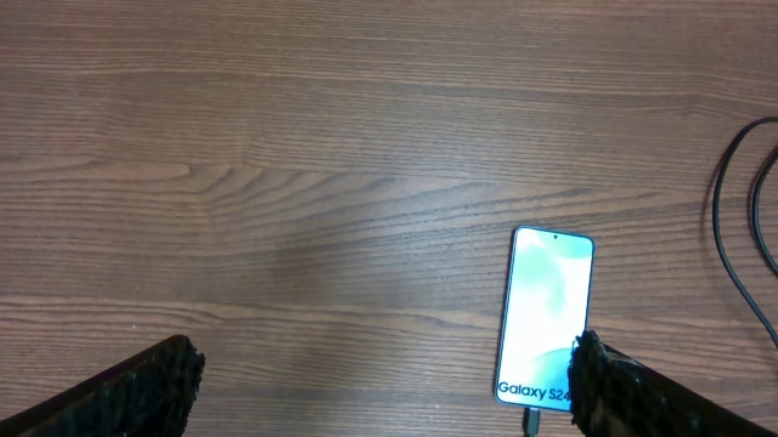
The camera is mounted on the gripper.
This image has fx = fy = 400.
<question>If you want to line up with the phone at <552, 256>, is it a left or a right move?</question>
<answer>Right.</answer>
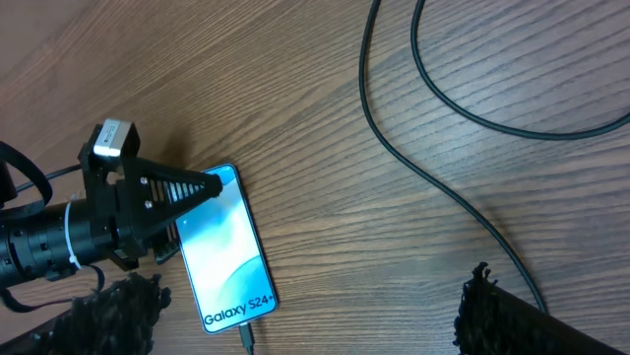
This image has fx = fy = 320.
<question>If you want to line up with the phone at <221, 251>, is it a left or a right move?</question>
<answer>Left.</answer>
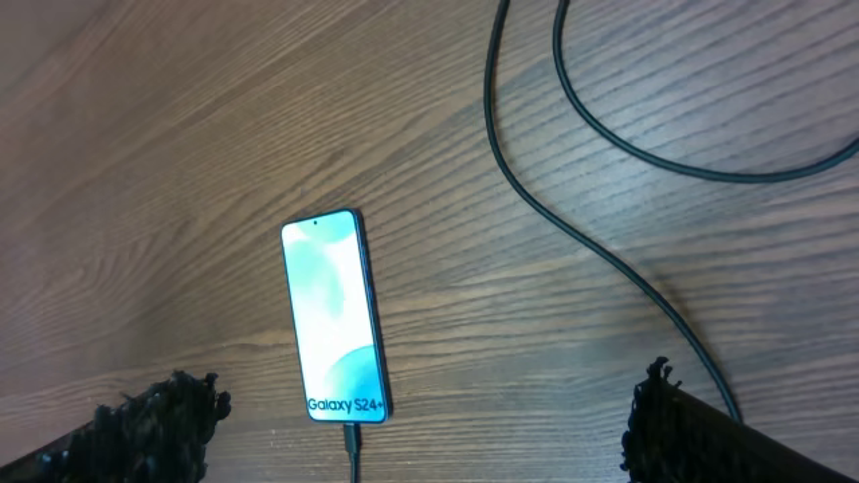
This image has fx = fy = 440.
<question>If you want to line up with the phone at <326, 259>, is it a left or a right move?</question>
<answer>Left.</answer>
